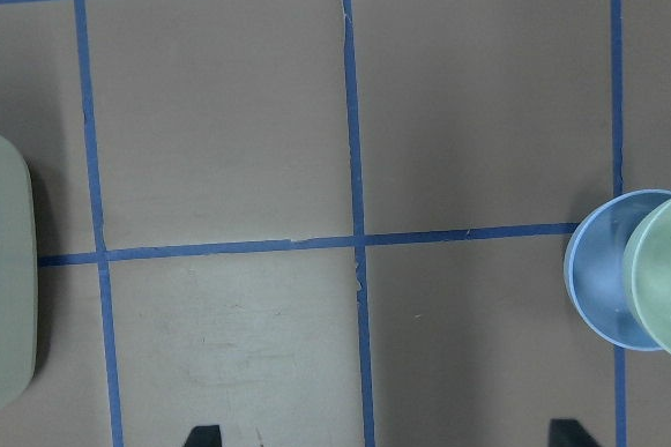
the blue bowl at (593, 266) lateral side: right
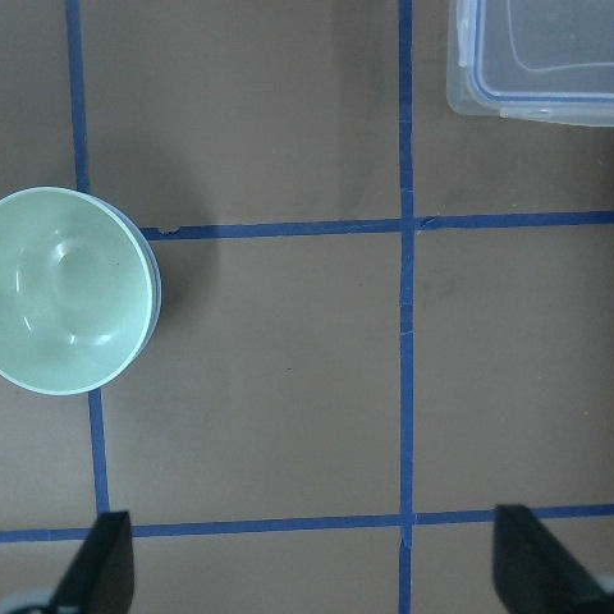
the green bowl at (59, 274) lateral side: left
